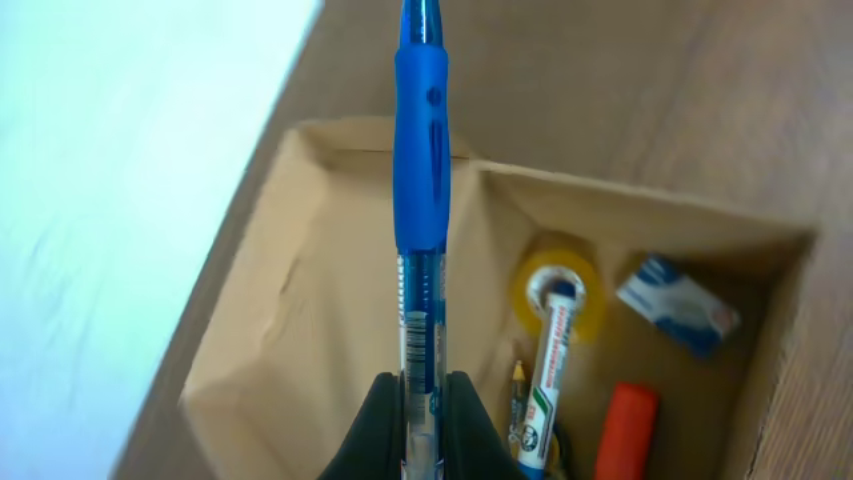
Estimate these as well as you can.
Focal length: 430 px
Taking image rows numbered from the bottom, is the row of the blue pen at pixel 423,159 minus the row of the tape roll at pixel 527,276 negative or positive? positive
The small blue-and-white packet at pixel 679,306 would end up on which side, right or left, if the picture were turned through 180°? left
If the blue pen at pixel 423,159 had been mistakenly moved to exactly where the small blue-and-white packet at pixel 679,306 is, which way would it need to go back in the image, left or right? left
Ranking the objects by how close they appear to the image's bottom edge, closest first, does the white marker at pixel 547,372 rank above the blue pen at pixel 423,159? yes
